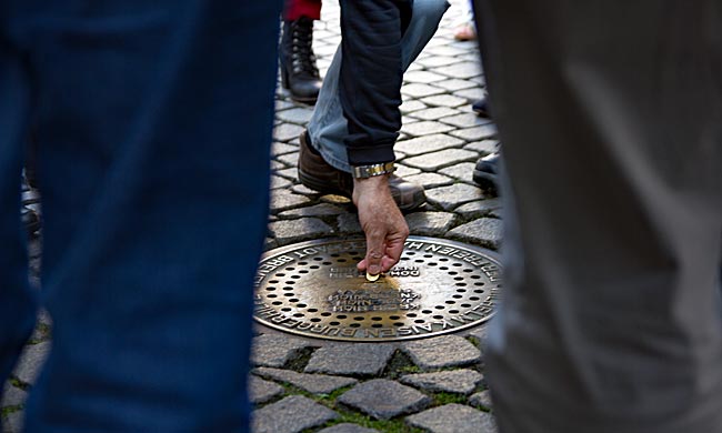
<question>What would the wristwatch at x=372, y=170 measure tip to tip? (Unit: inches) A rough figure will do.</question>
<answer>3 inches.</answer>
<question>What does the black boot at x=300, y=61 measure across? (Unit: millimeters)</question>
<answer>88 millimeters.</answer>
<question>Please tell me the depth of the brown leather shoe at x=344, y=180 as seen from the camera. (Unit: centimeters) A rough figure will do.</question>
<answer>382 centimeters.</answer>
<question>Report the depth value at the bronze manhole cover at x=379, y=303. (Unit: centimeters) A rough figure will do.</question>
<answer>330 centimeters.</answer>
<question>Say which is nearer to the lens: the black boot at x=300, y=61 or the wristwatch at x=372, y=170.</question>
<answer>The wristwatch.</answer>
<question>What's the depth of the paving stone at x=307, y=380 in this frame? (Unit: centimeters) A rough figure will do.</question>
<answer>300 centimeters.</answer>
